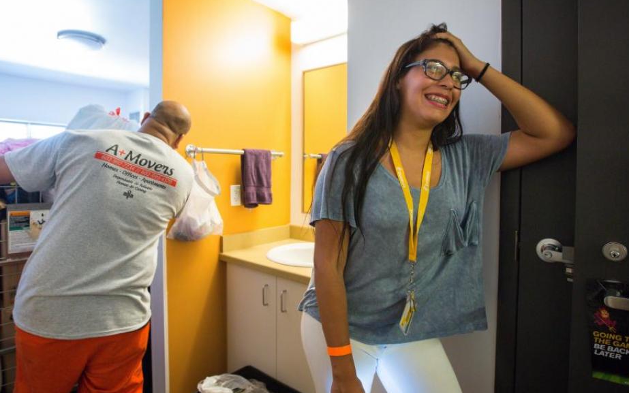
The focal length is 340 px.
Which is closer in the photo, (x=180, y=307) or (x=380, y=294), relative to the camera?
(x=380, y=294)

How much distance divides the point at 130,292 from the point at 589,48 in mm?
1499

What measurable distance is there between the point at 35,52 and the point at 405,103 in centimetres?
437

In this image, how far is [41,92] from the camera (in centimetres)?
466

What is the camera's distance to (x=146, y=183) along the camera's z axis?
118 cm

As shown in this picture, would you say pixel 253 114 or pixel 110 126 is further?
pixel 253 114

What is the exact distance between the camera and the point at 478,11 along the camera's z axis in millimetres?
1095

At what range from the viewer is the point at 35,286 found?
1035 millimetres

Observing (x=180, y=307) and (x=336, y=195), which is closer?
(x=336, y=195)

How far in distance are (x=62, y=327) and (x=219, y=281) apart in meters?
0.99

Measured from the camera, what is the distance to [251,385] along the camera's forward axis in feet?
5.42

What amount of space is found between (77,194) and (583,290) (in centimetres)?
143

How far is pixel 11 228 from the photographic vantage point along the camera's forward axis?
1.33 meters

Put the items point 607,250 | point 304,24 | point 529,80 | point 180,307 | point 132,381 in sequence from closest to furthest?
point 607,250, point 529,80, point 132,381, point 180,307, point 304,24

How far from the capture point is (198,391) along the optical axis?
5.79ft

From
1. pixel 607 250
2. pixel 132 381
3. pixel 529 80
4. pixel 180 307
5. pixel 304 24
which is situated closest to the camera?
pixel 607 250

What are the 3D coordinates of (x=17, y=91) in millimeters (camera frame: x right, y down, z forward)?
(-4110, -1452, 4435)

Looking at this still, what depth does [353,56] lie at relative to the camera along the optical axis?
4.40 ft

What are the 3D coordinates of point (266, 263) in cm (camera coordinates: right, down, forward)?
(-26, 35, 176)

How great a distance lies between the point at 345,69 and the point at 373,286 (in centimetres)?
161

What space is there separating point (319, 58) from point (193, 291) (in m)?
1.65

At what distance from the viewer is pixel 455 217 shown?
0.92 meters

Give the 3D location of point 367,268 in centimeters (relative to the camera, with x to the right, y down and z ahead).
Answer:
(14, 19, 90)
